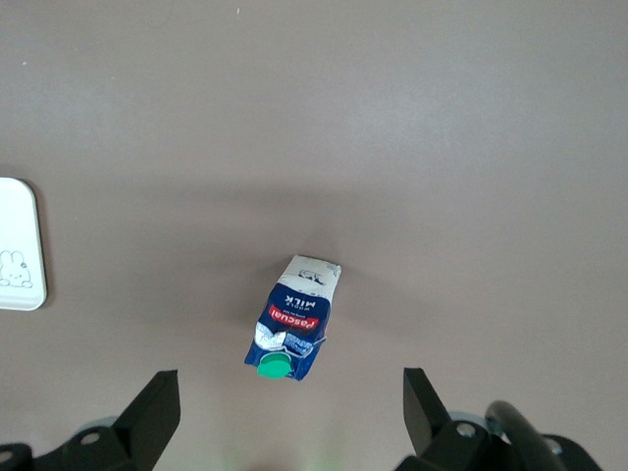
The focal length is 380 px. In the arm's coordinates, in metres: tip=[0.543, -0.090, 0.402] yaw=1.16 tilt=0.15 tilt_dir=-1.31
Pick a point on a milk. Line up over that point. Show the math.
Milk: at (295, 318)
Spot straight below the gripper: (339, 220)
Offset right in the picture ≈ -0.041 m
Offset up in the picture ≈ -0.084 m
Picture right, in the arm's axes = (cos(yaw), sin(yaw)) = (cos(1.16), sin(1.16)) = (0.399, 0.917)
Picture up, in the arm's axes = (-sin(yaw), cos(yaw)) = (-0.917, 0.399)
Move = offset right * picture right + offset up * picture up = -0.041 * (0.399, 0.917) + (-0.084) * (-0.917, 0.399) = (0.061, -0.071) m
New position = tip + move = (0.543, -0.090) + (0.061, -0.071) = (0.604, -0.161) m
Length of the move = sqrt(0.061^2 + (-0.071)^2) = 0.094 m
Lined up before moving (within 0.02 m)? 0.094 >= 0.02, so no
